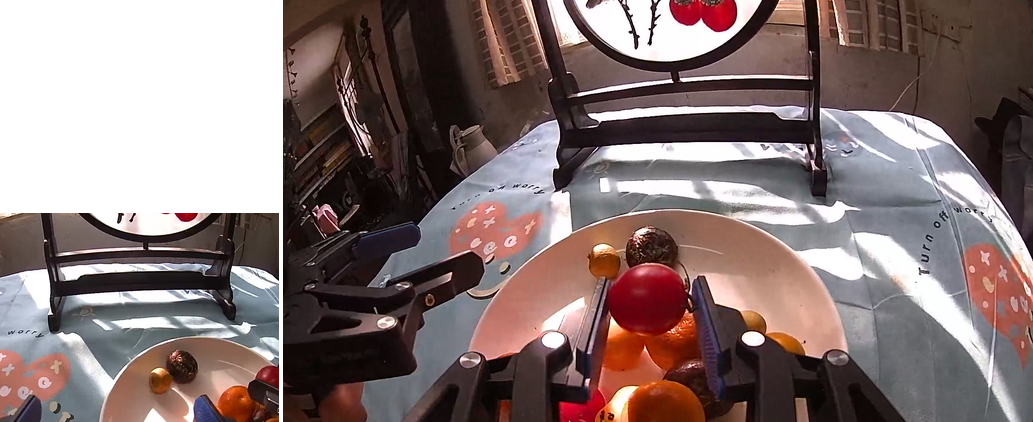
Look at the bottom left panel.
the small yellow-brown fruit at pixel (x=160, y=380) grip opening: 1 inch
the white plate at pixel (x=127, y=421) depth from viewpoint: 8 inches
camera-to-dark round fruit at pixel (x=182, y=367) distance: 9 inches
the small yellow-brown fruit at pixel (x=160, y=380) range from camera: 9 inches
